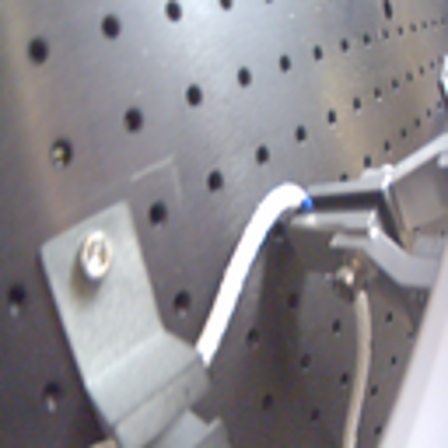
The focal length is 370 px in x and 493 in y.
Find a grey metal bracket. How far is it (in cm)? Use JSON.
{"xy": [141, 379], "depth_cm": 9.5}
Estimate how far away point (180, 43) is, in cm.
12.4
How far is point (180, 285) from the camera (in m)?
0.125
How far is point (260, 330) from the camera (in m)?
0.147
